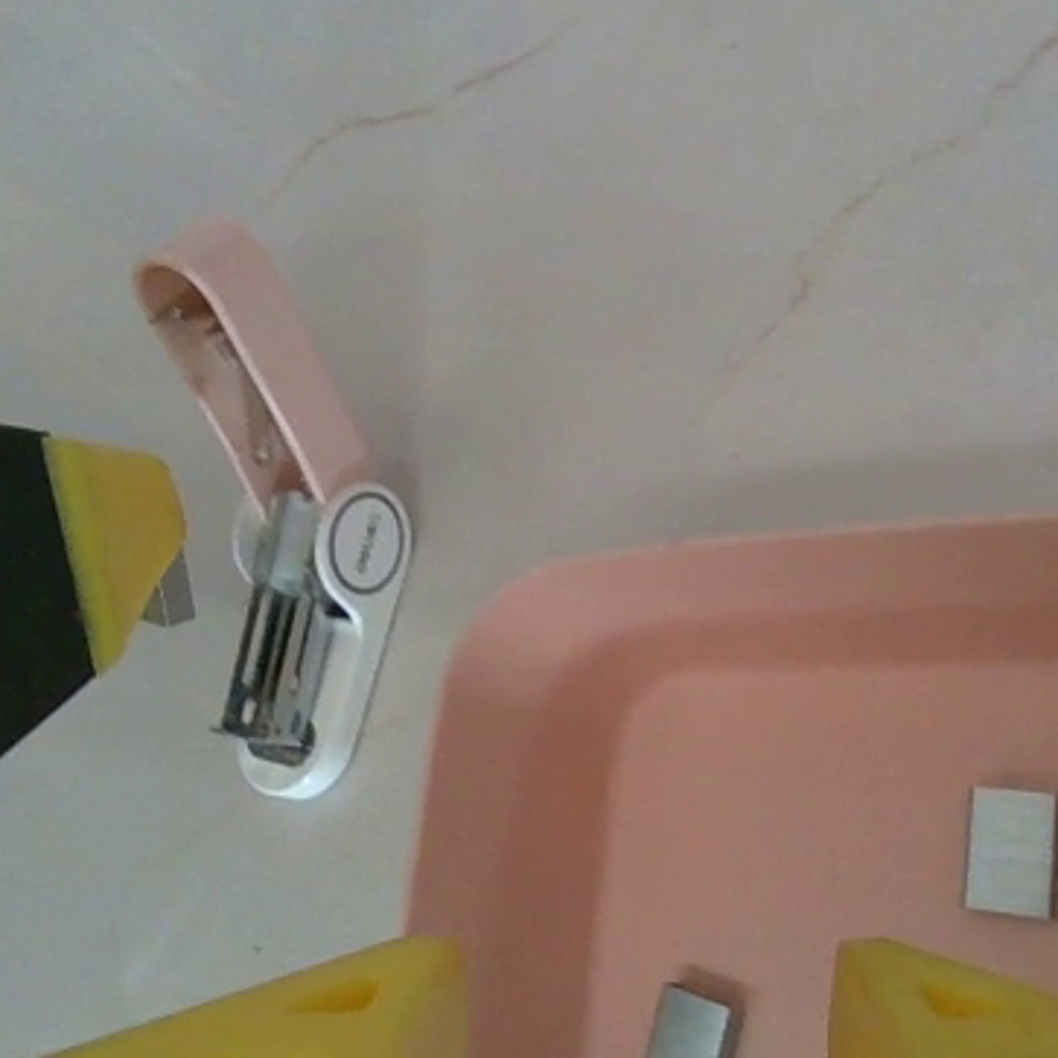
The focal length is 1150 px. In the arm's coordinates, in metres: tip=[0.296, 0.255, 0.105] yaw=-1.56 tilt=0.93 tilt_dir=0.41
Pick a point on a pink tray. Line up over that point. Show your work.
Pink tray: at (931, 587)
Where the gripper would land: (931, 1007)
Offset right in the picture ≈ 0.013 m
Offset up in the picture ≈ 0.053 m
Picture right, in the arm's axes = (cos(yaw), sin(yaw)) = (cos(-1.56), sin(-1.56)) = (0.011, -1.000)
Picture up, in the arm's axes = (-sin(yaw), cos(yaw)) = (1.000, 0.011)
Move = offset right × picture right + offset up × picture up = 0.013 × (0.011, -1.000) + 0.053 × (1.000, 0.011) = (0.053, -0.012) m
Target = tip + move = (0.296, 0.255) + (0.053, -0.012) = (0.349, 0.243) m
Length of the move = √(0.053² + (-0.012)²) = 0.054 m
Lined up before moving (within 0.02 m)? 0.054 ≥ 0.02, so no
